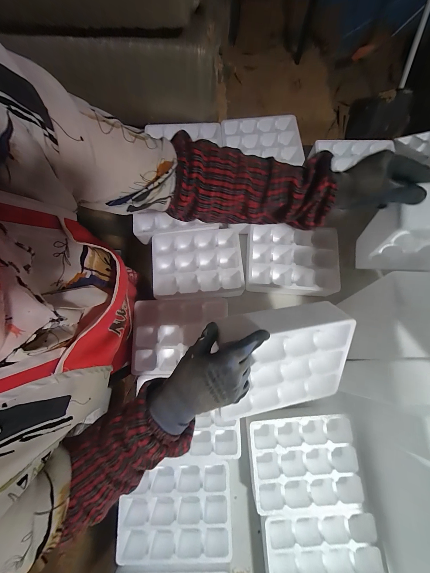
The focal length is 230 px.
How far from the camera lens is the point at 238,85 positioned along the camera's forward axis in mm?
1335

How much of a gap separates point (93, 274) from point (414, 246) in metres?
0.523

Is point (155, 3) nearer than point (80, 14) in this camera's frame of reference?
Yes

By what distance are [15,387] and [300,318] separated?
0.371 metres

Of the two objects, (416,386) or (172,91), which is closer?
(416,386)

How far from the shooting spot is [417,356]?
39.8cm

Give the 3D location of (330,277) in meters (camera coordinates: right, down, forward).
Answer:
(0.309, -0.023, 0.607)

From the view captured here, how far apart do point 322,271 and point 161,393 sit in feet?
1.688

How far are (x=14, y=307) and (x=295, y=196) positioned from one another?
33.5 centimetres

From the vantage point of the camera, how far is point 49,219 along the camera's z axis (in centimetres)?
21.5

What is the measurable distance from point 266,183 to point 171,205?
0.482 feet

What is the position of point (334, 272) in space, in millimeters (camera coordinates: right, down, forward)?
(321, -38, 609)

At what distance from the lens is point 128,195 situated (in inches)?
11.54

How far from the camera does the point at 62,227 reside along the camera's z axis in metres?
0.228

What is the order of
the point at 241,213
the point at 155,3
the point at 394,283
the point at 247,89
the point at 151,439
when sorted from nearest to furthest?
the point at 151,439, the point at 241,213, the point at 394,283, the point at 155,3, the point at 247,89

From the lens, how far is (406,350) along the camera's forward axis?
1.317 feet

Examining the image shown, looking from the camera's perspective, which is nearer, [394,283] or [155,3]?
[394,283]

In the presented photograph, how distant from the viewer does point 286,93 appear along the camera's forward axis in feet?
4.418

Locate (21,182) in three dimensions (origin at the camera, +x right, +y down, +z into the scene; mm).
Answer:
(-159, -85, 186)

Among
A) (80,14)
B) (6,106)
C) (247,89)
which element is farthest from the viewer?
(247,89)

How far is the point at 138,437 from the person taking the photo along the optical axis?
262 mm

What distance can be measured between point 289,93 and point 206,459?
1.824 meters

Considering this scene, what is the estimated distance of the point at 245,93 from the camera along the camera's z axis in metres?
1.367
